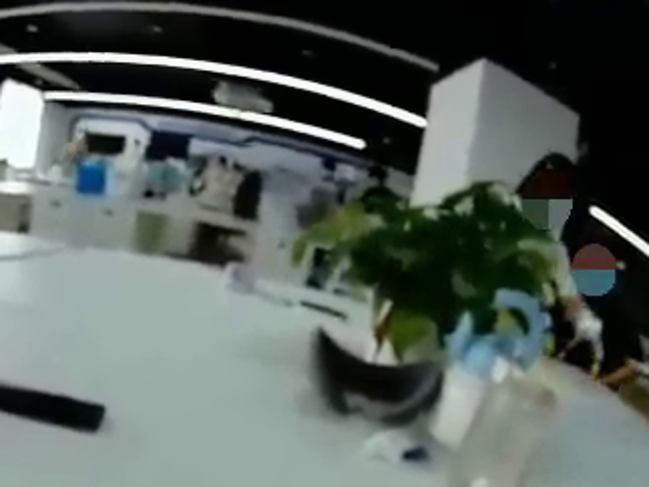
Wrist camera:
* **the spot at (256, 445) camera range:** 36.8 cm.
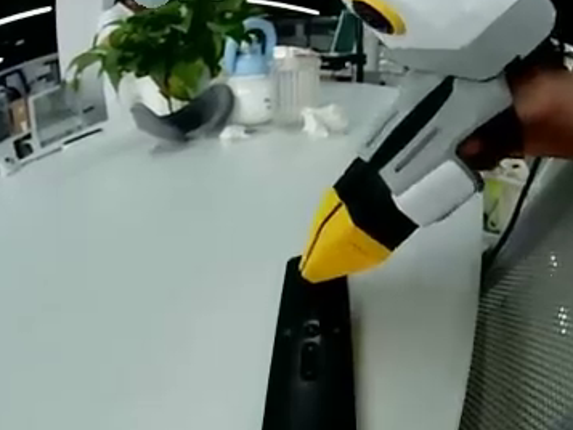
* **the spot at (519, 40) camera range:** 8.6 cm.
